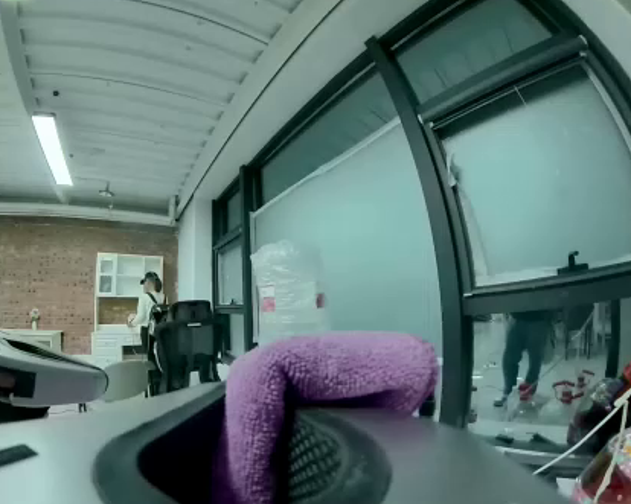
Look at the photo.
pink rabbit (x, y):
No pink rabbit in view
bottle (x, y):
(290, 296)
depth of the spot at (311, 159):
1.76m
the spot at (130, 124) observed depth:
1.61m
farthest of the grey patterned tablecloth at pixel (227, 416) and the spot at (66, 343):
Not in this picture
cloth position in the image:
(328, 378)
